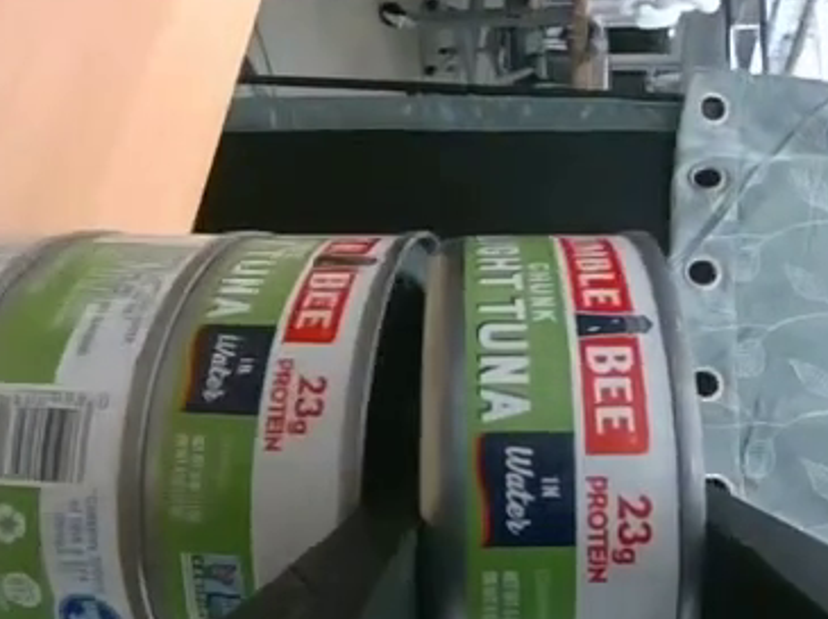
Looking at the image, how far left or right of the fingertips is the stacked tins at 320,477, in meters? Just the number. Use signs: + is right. -0.031
